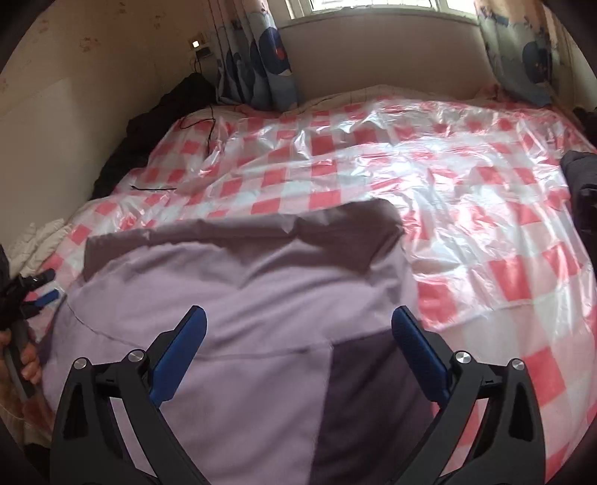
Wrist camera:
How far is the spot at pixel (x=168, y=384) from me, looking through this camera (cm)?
6.6 centimeters
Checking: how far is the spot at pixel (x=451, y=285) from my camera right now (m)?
0.210 meters
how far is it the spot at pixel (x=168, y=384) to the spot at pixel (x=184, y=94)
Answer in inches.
39.6 inches
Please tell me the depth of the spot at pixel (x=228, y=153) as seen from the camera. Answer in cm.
57.2 centimeters
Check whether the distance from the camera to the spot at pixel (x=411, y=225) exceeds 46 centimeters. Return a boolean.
false
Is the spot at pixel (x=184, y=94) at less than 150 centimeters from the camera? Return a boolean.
true
